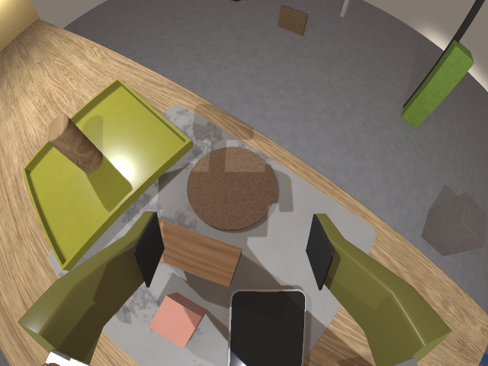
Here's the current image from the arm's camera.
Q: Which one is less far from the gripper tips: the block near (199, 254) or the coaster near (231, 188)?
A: The block, it's closer.
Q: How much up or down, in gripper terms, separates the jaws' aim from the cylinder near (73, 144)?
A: 0.9 inches up in the tool frame.
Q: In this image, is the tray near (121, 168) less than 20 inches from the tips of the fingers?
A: Yes
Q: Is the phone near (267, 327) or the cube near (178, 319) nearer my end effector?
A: The cube sits closer.
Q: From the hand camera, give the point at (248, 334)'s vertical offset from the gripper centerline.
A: I'd say 5.7 inches down.
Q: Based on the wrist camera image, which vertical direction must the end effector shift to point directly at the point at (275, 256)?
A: Should be down.
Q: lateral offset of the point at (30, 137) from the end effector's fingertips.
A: Roughly 15.6 inches to the left for the point at (30, 137).
